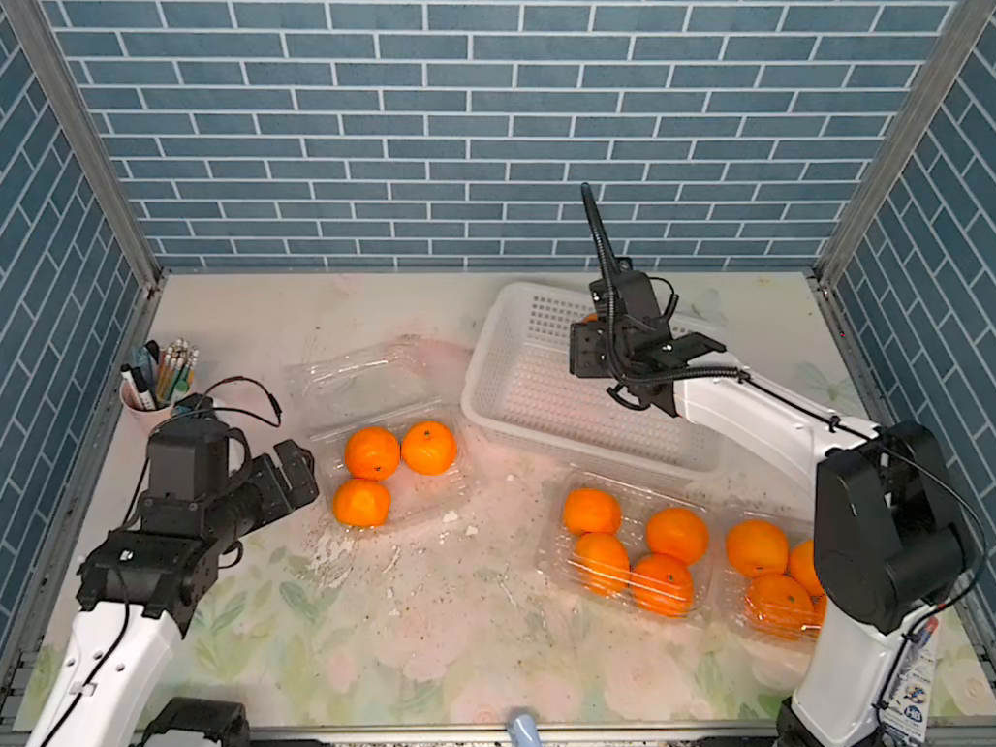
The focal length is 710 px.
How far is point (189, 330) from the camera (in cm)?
115.8
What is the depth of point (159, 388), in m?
0.942
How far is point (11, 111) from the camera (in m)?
0.898
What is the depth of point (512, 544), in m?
0.927
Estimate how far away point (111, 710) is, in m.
0.461
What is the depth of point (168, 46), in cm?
95.2
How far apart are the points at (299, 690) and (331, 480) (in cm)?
26.1
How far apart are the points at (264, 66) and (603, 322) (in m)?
0.588
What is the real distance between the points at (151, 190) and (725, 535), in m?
0.985
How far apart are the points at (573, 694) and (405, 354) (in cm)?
53.0
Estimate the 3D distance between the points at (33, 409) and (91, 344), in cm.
16.9
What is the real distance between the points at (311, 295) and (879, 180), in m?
0.924
